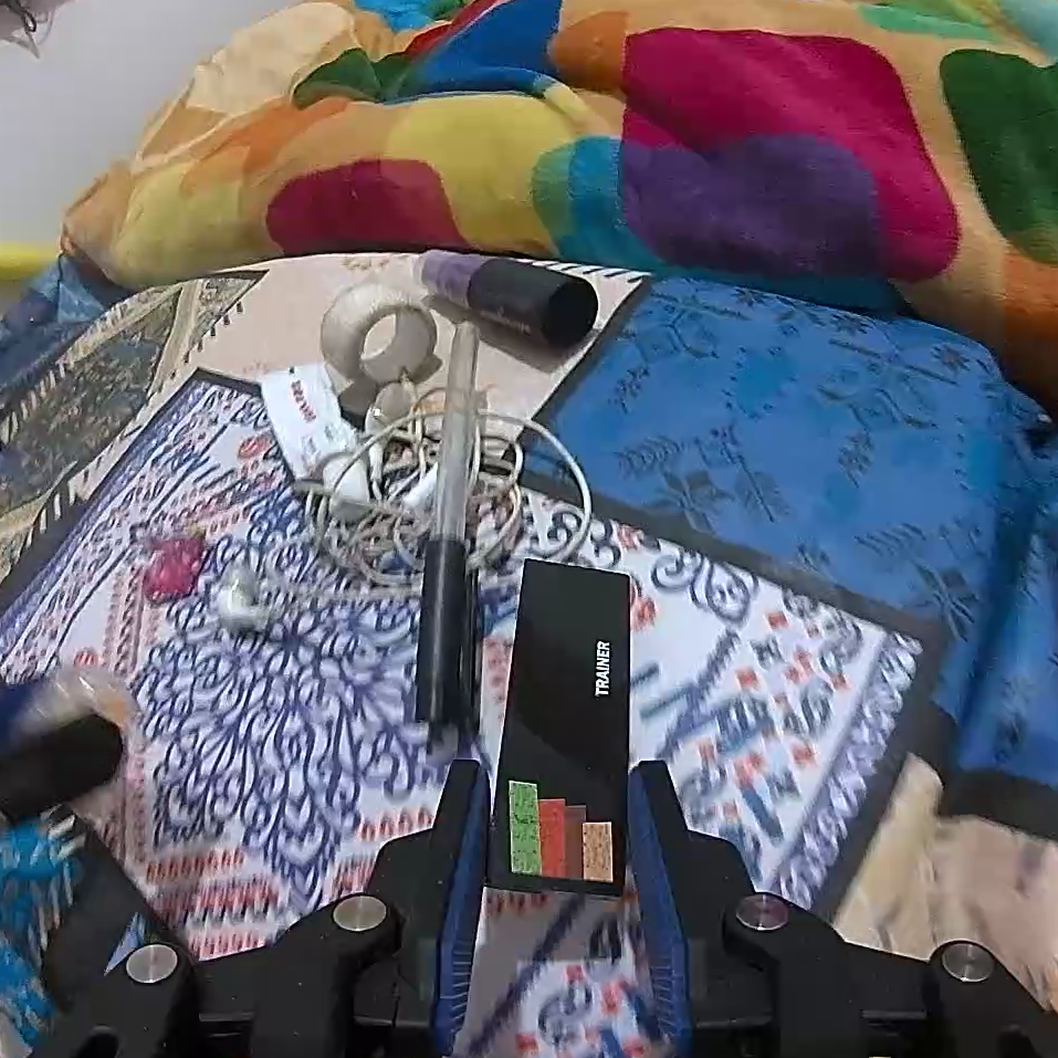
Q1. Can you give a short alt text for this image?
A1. Gripper jaws around a black box on a colourful patterned cloth, with assorted small items nearby.

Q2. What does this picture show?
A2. A gripper's two jaws are on either side of a black box marked TRAINER, with a coiled cable, a roll of tape and other small items lying on patterned fabric beyond it.

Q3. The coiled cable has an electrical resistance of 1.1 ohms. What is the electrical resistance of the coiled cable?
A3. 1.1 ohms

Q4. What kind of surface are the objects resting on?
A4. They are resting on a patterned fabric with blue, white and red designs.

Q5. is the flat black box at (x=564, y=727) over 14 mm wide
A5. Yes

